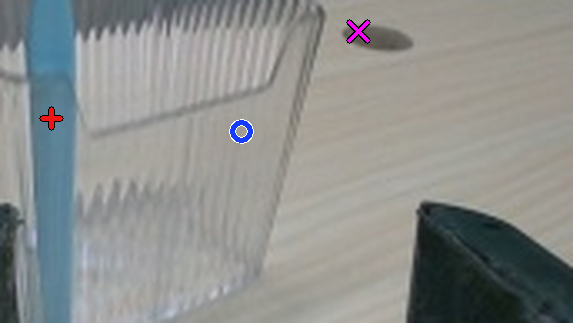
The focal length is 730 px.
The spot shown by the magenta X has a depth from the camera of 54.3 centimetres.
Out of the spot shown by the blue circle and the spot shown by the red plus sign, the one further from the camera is the spot shown by the blue circle.
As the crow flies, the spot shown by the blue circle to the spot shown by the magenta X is 33.2 centimetres.
